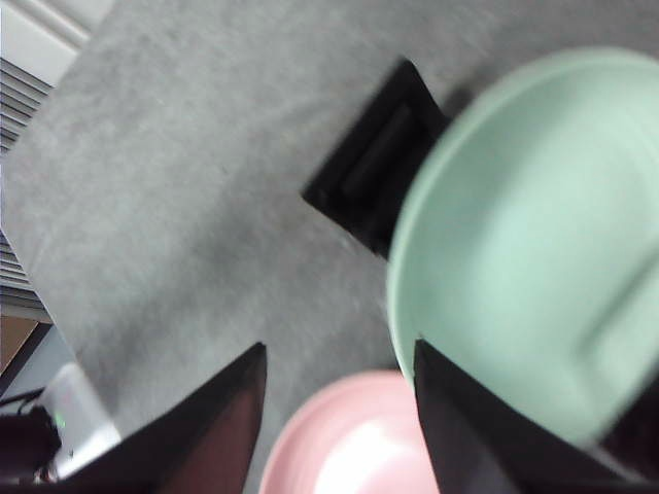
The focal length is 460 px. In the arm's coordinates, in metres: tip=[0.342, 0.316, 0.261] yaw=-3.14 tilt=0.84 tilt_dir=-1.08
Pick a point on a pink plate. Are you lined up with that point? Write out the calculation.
Pink plate: at (351, 442)
Spot straight below the gripper: (490, 392)
Offset right in the image ≈ -0.099 m
Offset up in the image ≈ -0.034 m
Image right, in the arm's axes = (cos(yaw), sin(yaw)) = (cos(-3.14), sin(-3.14)) = (-1.000, -0.002)
Image up, in the arm's axes = (-sin(yaw), cos(yaw)) = (0.002, -1.000)
Move = offset right · image right + offset up · image up = -0.099 · (-1.000, -0.002) + (-0.034) · (0.002, -1.000) = (0.099, 0.034) m
Goal = tip + move = (0.342, 0.316) + (0.099, 0.034) = (0.441, 0.350) m
Distance to move = √(0.099² + 0.034²) = 0.105 m
Lined up (within 0.02 m)? 0.105 ≥ 0.02, so no
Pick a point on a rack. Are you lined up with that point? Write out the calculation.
Rack: at (375, 170)
Spot straight below the gripper: (490, 392)
Offset right in the image ≈ -0.054 m
Offset up in the image ≈ 0.148 m
Image right, in the arm's axes = (cos(yaw), sin(yaw)) = (cos(-3.14), sin(-3.14)) = (-1.000, -0.002)
Image up, in the arm's axes = (-sin(yaw), cos(yaw)) = (0.002, -1.000)
Move = offset right · image right + offset up · image up = -0.054 · (-1.000, -0.002) + 0.148 · (0.002, -1.000) = (0.054, -0.148) m
Goal = tip + move = (0.342, 0.316) + (0.054, -0.148) = (0.396, 0.168) m
Distance to move = √(0.054² + (-0.148)²) = 0.158 m
Lined up (within 0.02 m)? 0.158 ≥ 0.02, so no
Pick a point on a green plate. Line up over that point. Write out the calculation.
Green plate: at (525, 247)
Spot straight below the gripper: (490, 392)
Offset right in the image ≈ 0.039 m
Offset up in the image ≈ 0.069 m
Image right, in the arm's axes = (cos(yaw), sin(yaw)) = (cos(-3.14), sin(-3.14)) = (-1.000, -0.002)
Image up, in the arm's axes = (-sin(yaw), cos(yaw)) = (0.002, -1.000)
Move = offset right · image right + offset up · image up = 0.039 · (-1.000, -0.002) + 0.069 · (0.002, -1.000) = (-0.039, -0.069) m
Goal = tip + move = (0.342, 0.316) + (-0.039, -0.069) = (0.303, 0.247) m
Distance to move = √((-0.039)² + (-0.069)²) = 0.079 m
Already lined up (within 0.02 m)? 0.079 ≥ 0.02, so no
